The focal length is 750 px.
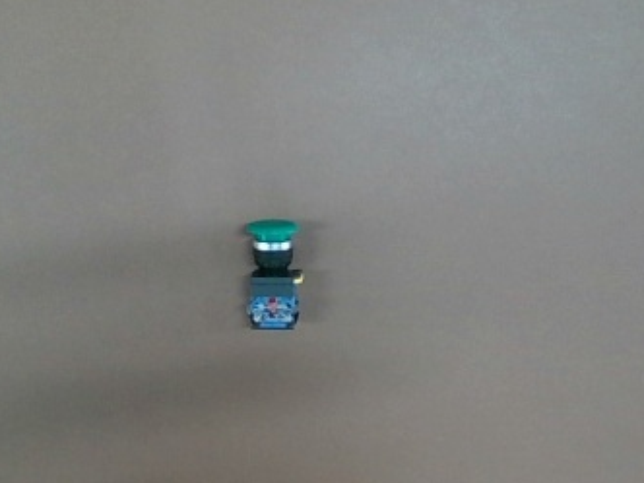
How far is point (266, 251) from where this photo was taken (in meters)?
0.550

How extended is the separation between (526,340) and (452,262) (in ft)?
0.283

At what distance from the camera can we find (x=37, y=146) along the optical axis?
569 millimetres

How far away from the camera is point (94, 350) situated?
1.931ft

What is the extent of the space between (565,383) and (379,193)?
212 millimetres

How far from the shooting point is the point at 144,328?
23.05 inches

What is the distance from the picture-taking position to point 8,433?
0.599 m

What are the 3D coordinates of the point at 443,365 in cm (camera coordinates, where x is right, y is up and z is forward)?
(9.6, -9.8, 58.4)

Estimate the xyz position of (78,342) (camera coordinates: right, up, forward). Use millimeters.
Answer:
(-189, -79, 588)

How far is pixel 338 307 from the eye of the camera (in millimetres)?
580

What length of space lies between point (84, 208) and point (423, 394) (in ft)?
0.975

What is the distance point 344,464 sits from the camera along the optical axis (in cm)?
59.7

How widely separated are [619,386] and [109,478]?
1.374 feet

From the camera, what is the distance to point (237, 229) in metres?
0.573

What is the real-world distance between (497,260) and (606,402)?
0.487ft

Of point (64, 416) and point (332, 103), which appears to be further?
point (64, 416)

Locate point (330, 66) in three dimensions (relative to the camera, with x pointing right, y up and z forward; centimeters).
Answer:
(0.7, 12.5, 55.6)

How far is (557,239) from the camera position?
1.866 feet

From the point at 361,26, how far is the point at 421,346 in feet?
0.796
